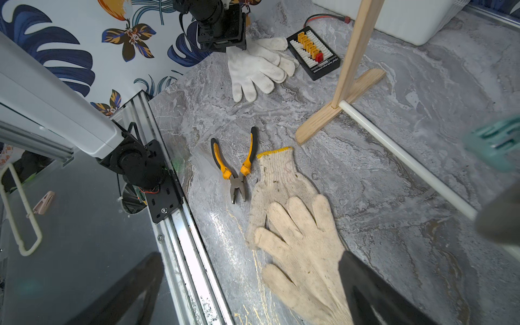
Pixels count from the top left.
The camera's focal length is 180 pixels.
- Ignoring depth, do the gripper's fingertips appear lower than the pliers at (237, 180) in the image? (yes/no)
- Yes.
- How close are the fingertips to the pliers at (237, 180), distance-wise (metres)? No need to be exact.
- 0.28 m.
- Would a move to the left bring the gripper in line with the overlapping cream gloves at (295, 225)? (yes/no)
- No.
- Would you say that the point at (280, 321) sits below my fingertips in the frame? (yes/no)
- Yes.
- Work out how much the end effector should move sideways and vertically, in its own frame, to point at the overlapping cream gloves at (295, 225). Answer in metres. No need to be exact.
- 0.07 m to the right and 0.15 m down.
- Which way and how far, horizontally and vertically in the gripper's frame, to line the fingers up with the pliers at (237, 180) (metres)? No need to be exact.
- 0.03 m to the left and 0.12 m down.
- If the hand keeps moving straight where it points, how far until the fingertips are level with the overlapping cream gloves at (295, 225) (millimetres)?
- 174 mm.
